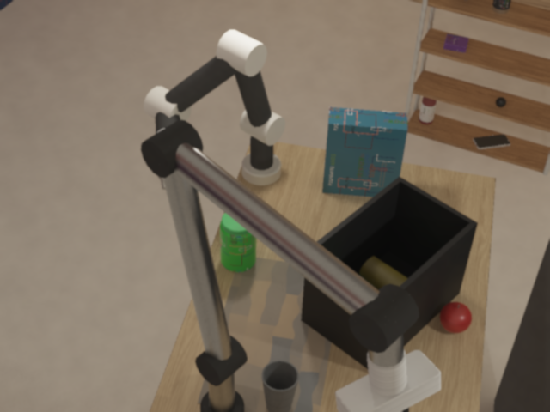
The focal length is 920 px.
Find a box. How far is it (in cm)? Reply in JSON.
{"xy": [363, 150], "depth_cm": 213.3}
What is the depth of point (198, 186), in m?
1.35
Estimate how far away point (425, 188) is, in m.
2.26
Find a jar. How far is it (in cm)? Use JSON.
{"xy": [236, 245], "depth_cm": 197.7}
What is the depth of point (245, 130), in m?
2.17
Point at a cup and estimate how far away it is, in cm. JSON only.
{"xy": [279, 380], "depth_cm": 178.6}
